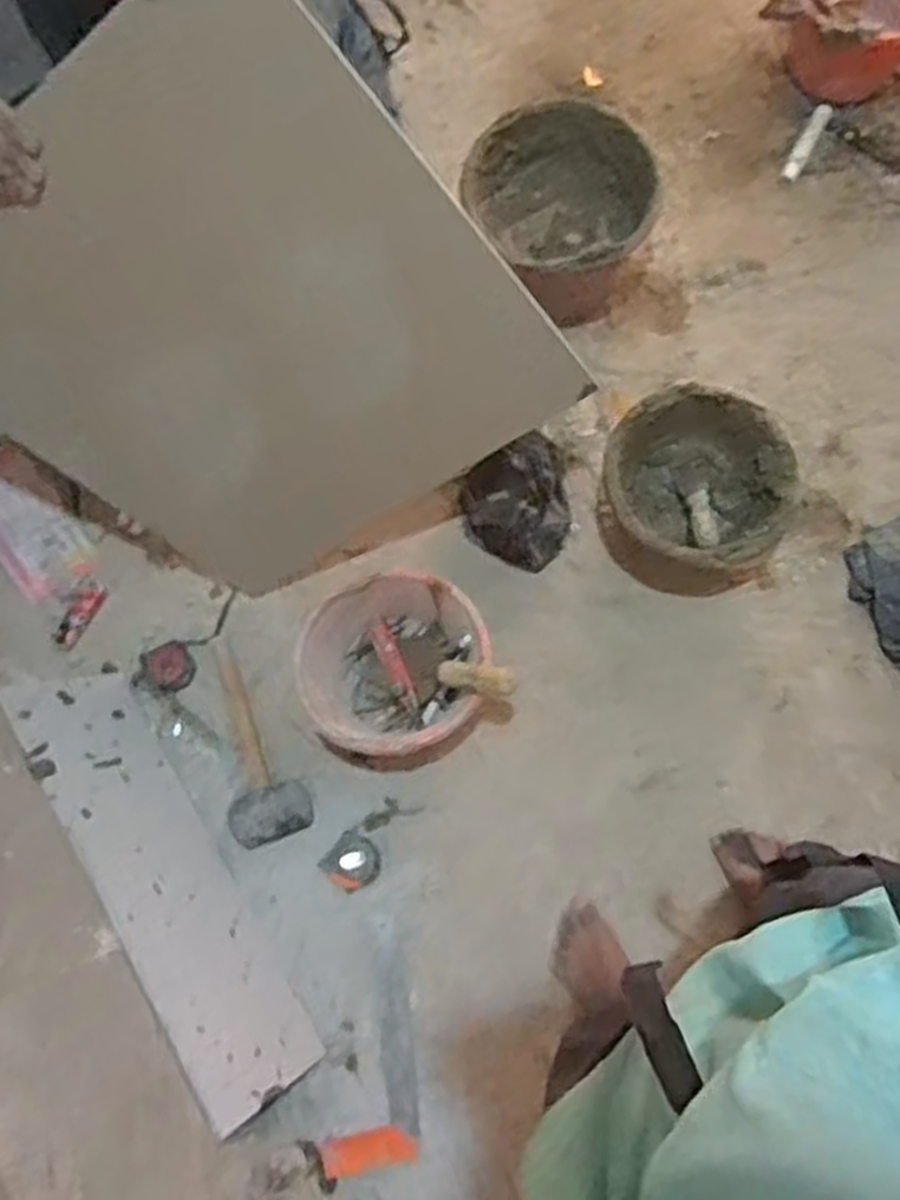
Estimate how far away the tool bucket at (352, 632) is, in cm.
125.3
